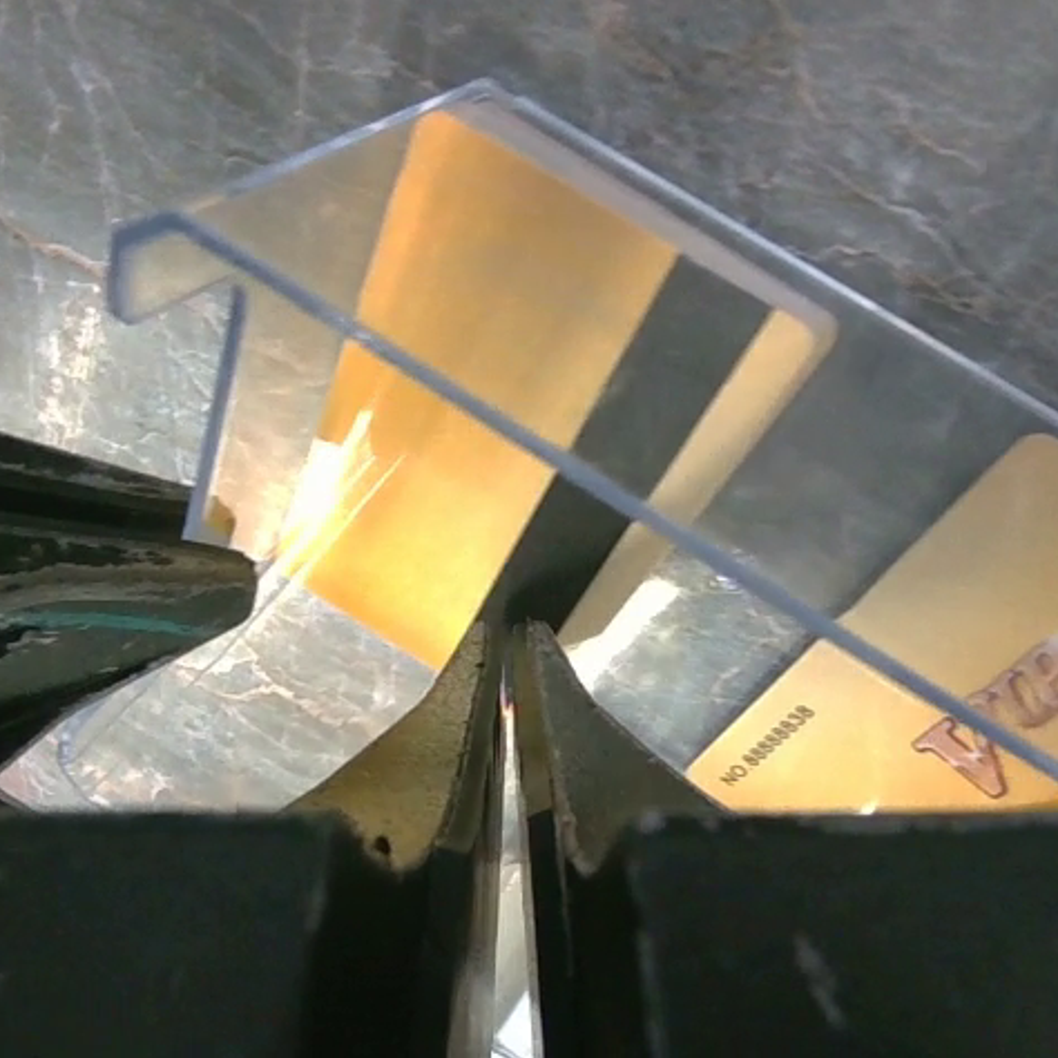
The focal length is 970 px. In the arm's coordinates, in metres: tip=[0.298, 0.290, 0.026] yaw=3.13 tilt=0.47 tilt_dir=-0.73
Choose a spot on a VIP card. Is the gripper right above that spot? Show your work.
VIP card: at (1027, 637)
Spot straight below the gripper: (540, 591)
Gap right in the image ≈ 0.072 m
Gap up in the image ≈ 0.009 m, ignoring height (the point only appears below the landing spot because of the viewpoint)
Image right, in the arm's axes = (cos(yaw), sin(yaw)) = (cos(3.13), sin(3.13)) = (-1.000, 0.012)
Image up, in the arm's axes = (-sin(yaw), cos(yaw)) = (-0.012, -1.000)
Move = gap right × image right + gap up × image up = 0.072 × (-1.000, 0.012) + 0.009 × (-0.012, -1.000) = (-0.072, -0.008) m
Goal = tip + move = (0.298, 0.290) + (-0.072, -0.008) = (0.226, 0.282) m
Distance to move = √((-0.072)² + (-0.008)²) = 0.072 m
Lined up (within 0.02 m)? 0.072 ≥ 0.02, so no
